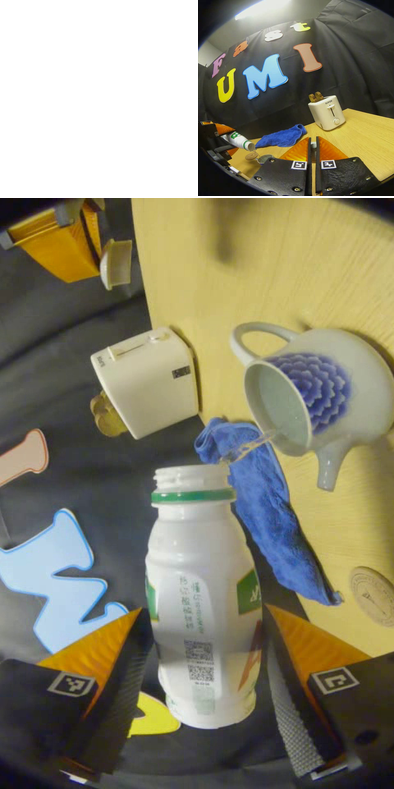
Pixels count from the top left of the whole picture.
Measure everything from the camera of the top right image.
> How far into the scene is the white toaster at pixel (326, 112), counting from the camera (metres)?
0.347 m.
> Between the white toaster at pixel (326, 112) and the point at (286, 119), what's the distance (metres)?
0.363 m.
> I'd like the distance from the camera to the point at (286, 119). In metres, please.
0.627 m.
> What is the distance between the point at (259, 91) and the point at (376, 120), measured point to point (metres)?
0.746 m.
